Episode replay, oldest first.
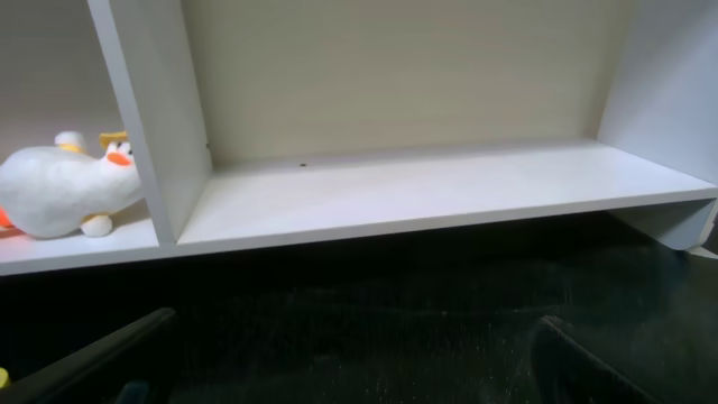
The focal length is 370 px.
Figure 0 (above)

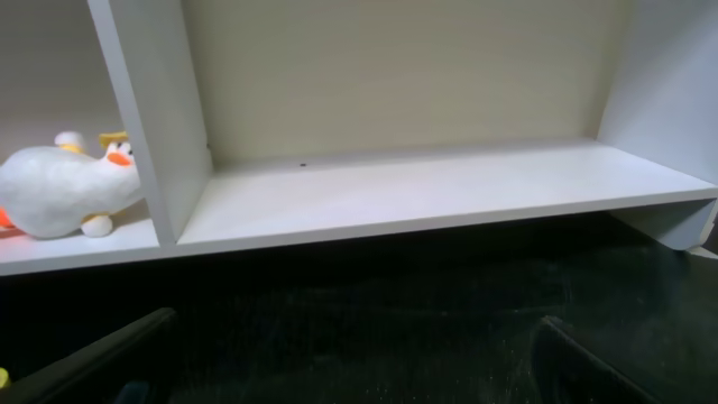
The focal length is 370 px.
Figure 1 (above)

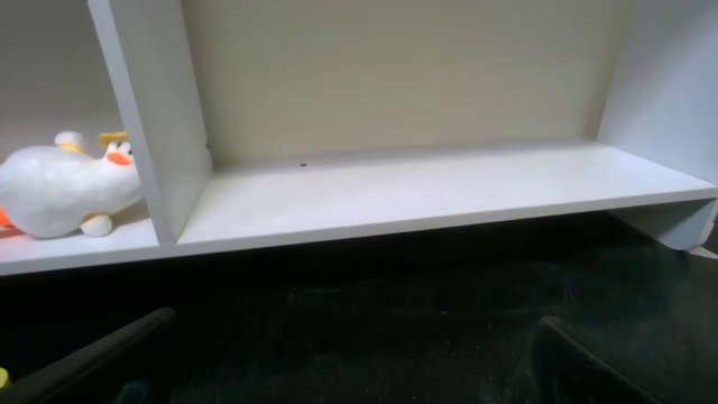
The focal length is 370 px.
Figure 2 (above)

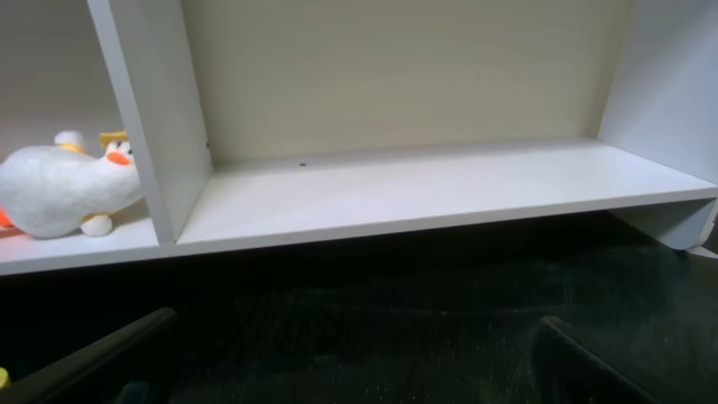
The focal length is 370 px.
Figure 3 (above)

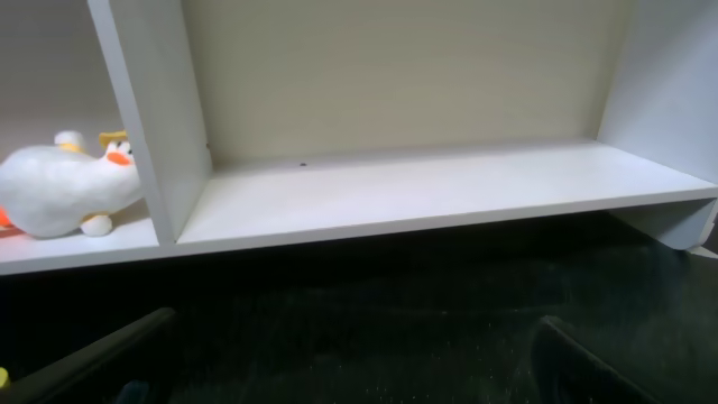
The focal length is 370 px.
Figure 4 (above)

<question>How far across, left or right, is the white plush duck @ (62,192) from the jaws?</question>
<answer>Looks like 9.2 inches left.</answer>
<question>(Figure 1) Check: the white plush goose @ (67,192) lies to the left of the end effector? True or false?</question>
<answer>True.</answer>
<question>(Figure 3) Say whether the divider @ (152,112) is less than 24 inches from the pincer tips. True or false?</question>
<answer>True.</answer>
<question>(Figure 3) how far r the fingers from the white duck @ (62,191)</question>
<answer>The gap is 11.7 inches.</answer>
